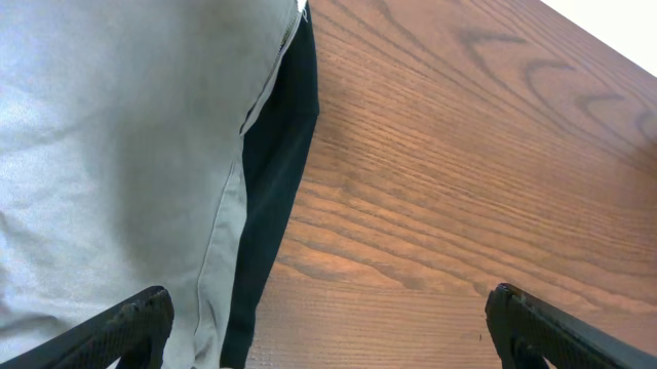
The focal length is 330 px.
<question>I'd like to know which is nearer the camera: point (596, 171) or point (242, 197).
A: point (596, 171)
B: point (242, 197)</question>
<answer>B: point (242, 197)</answer>
<question>Guess how far point (537, 314) is from the lens.
A: 0.048 meters
B: 0.074 meters</question>
<answer>B: 0.074 meters</answer>
<question>whether point (576, 139) is farther from the viewer than point (71, 251)
A: No
B: Yes</question>
<answer>B: Yes</answer>
<question>What depth would a depth sensor at the camera report for point (565, 145)?
A: 1.620 meters
B: 0.794 meters
C: 0.190 meters
D: 0.389 meters</question>
<answer>D: 0.389 meters</answer>
<question>How far would I have to move to get from point (565, 145) to point (537, 314) in a straight line?
A: 0.169 meters
B: 0.259 meters
C: 0.396 meters
D: 0.111 meters</question>
<answer>C: 0.396 meters</answer>
<question>Say whether point (466, 25) is located less than 0.7 meters from the camera that shot this.
A: Yes
B: No</question>
<answer>A: Yes</answer>
